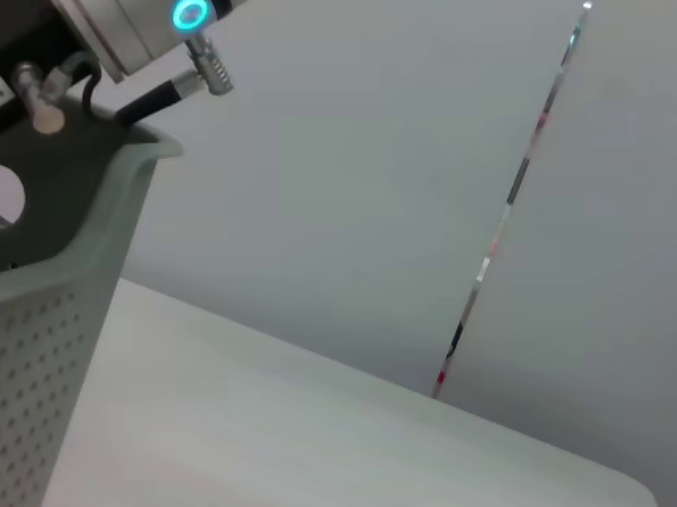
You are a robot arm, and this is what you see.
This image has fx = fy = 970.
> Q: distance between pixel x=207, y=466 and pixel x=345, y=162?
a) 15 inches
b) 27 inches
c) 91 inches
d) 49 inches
a)
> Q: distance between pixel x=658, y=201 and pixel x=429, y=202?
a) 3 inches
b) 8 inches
b)
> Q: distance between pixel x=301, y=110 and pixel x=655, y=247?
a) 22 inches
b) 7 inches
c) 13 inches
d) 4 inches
c)
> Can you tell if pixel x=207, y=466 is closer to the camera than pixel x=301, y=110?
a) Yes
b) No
a)
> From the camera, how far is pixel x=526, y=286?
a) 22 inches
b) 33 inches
b)
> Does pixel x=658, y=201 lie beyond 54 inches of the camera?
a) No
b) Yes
a)
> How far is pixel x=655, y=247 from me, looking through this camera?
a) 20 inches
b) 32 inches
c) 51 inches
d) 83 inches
b)
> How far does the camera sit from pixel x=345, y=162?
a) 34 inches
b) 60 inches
a)
